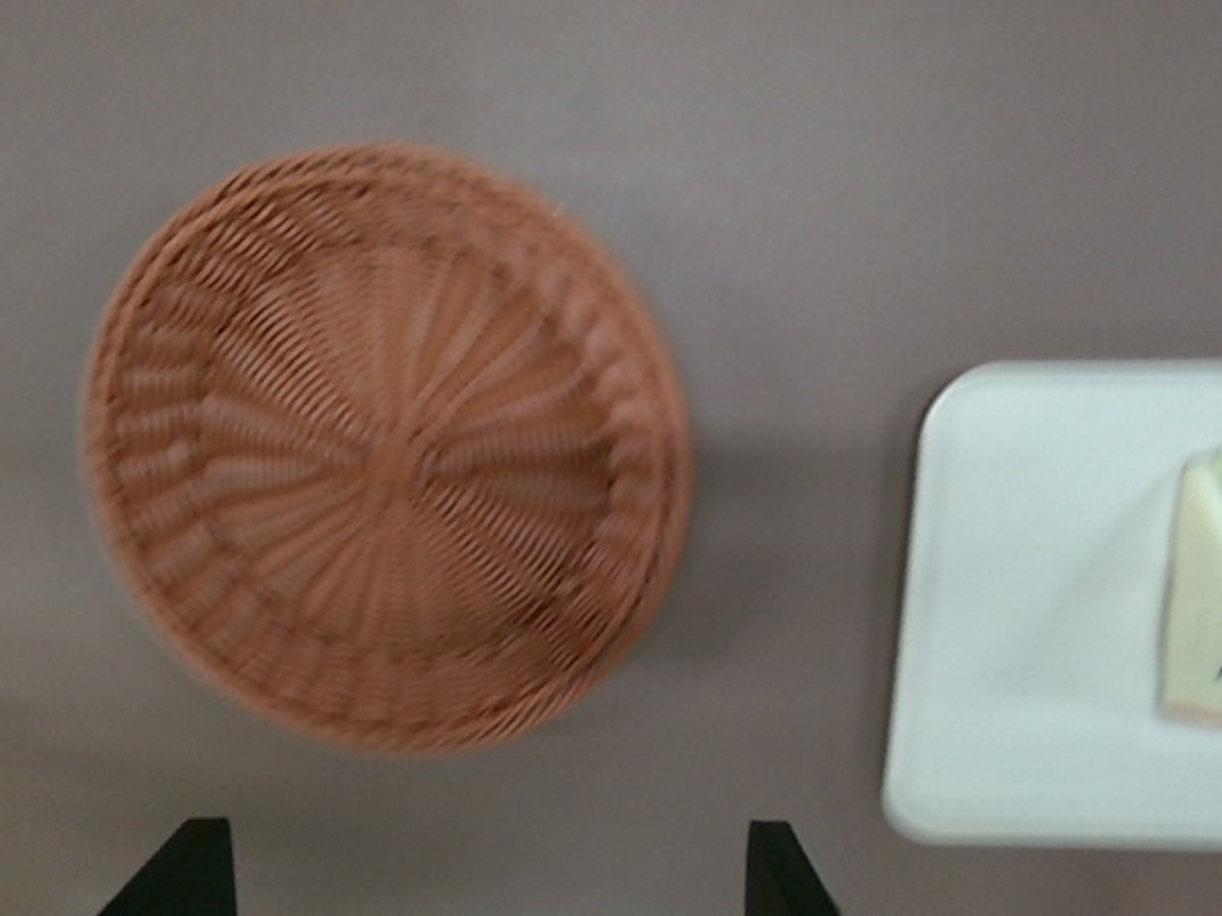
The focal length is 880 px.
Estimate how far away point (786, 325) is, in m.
0.434
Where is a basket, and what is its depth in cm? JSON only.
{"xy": [388, 439], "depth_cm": 45.0}
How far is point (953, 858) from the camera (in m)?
0.514
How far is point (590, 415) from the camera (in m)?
0.438
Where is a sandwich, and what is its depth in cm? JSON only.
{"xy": [1220, 599], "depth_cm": 45.6}
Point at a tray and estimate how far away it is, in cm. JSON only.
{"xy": [1027, 653], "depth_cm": 47.2}
